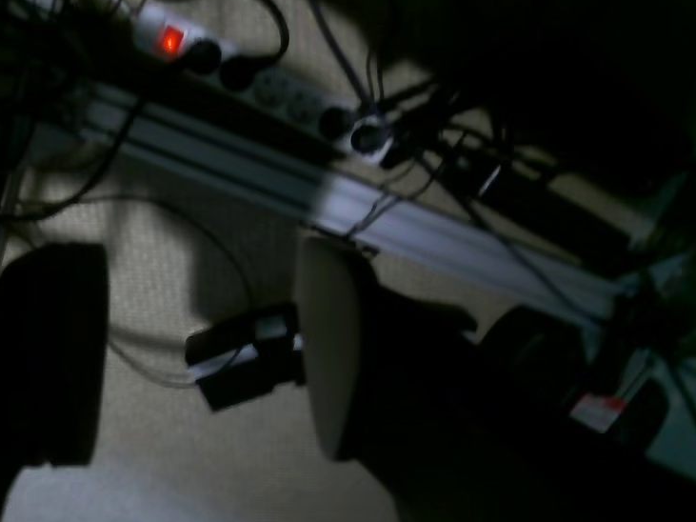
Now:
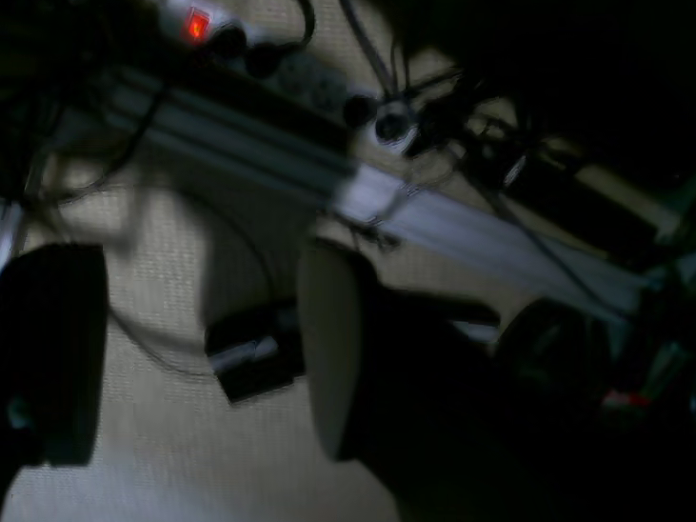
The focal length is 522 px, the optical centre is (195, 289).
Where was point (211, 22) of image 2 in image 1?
[186, 38]
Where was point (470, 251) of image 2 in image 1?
[447, 261]
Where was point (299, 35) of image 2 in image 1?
[274, 48]
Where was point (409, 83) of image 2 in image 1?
[385, 95]
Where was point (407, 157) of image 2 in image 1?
[384, 168]
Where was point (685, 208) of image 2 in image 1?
[658, 214]
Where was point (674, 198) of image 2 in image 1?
[648, 205]
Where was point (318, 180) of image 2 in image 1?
[295, 192]
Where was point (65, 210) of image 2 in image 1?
[43, 224]
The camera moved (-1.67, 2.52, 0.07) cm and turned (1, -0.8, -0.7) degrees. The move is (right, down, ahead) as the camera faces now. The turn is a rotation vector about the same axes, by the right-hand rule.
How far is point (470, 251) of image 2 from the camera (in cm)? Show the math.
Same point in image 1: (447, 261)
Lens distortion: small
With the camera's turn undone = (447, 261) rotated by (-1, 0.8, 0.7) degrees = (456, 273)
Shift in y = 273 - 251 = 22 px
Pixels from centre = 273 - 289 = -16 px
Depth = (focal length * move down - pixels from centre * move ahead) / shift = (522 * 2.52 - (-16) * 0.07) / 22 = (1315.44 - (-1.12)) / 22 = 1316.56 / 22 = 59.8 cm
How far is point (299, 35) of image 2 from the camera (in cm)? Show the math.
Same point in image 1: (274, 48)
Lens distortion: small
With the camera's turn undone = (274, 48) rotated by (-1, 0.8, 0.7) degrees = (284, 59)
Shift in y = 59 - 35 = 24 px
Pixels from centre = 59 - 289 = -230 px
Depth = (focal length * move down - pixels from centre * move ahead) / shift = (522 * 2.52 - (-230) * 0.07) / 24 = (1315.44 - (-16.1)) / 24 = 1331.54 / 24 = 55.5 cm
